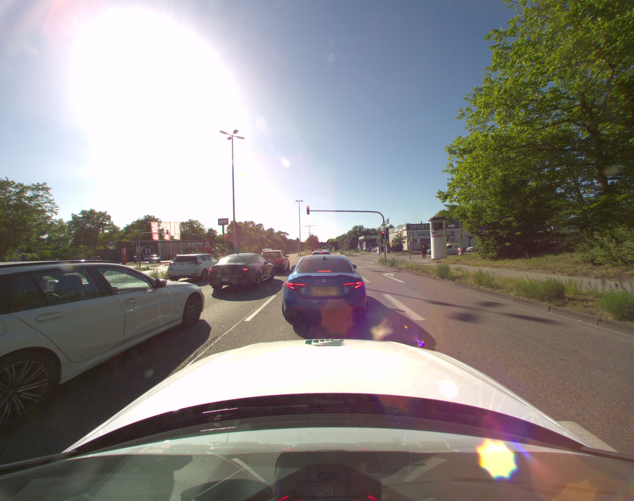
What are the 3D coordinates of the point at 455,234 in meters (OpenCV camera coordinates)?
(30.98, -3.42, 54.92)

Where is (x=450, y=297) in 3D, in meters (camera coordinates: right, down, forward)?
(4.12, 1.51, 7.55)

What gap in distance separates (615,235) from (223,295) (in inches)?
594

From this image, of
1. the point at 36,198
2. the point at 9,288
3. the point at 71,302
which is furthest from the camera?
the point at 36,198

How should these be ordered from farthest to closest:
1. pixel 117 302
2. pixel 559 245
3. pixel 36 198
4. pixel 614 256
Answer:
pixel 36 198 → pixel 559 245 → pixel 614 256 → pixel 117 302

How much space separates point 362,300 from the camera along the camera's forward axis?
4709 mm

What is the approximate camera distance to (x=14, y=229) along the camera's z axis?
64.6 ft

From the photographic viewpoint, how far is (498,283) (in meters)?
8.33

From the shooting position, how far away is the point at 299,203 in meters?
61.8

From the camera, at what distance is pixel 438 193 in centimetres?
2531

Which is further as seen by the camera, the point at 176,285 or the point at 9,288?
the point at 176,285

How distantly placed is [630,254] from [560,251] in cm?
364

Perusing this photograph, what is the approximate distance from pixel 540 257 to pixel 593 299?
981 centimetres

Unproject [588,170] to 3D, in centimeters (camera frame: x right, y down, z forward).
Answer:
(1398, -407, 1244)

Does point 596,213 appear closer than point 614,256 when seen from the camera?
No

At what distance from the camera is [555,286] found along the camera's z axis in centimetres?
618

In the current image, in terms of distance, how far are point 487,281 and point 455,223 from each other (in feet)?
174

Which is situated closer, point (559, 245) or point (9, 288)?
point (9, 288)

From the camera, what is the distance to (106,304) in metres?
3.03

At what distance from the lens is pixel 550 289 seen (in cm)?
617

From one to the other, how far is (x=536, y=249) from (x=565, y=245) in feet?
8.51

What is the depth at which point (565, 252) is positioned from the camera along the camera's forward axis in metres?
11.2

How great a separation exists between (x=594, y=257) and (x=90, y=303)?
50.8ft
